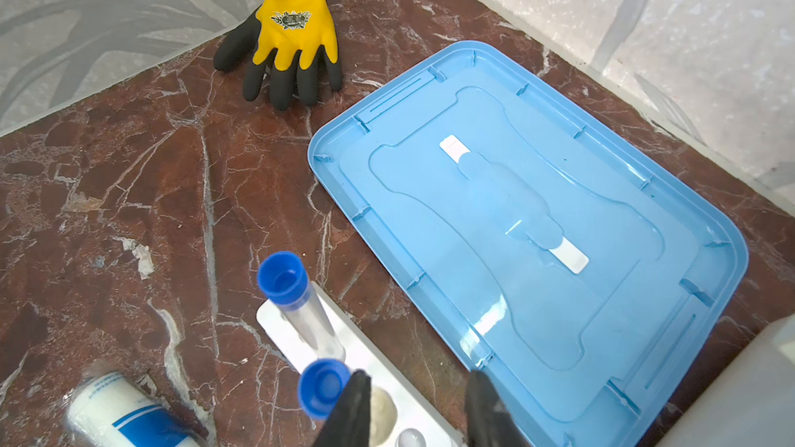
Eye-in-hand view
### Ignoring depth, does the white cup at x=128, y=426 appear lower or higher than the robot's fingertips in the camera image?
Lower

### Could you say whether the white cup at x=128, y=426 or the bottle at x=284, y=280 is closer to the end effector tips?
The bottle

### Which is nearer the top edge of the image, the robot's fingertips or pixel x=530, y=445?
The robot's fingertips

